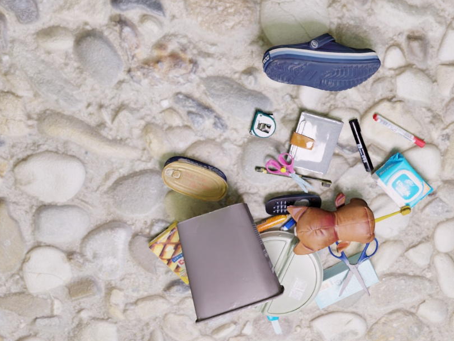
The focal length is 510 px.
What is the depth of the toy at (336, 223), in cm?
120.5
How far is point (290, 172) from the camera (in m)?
1.163
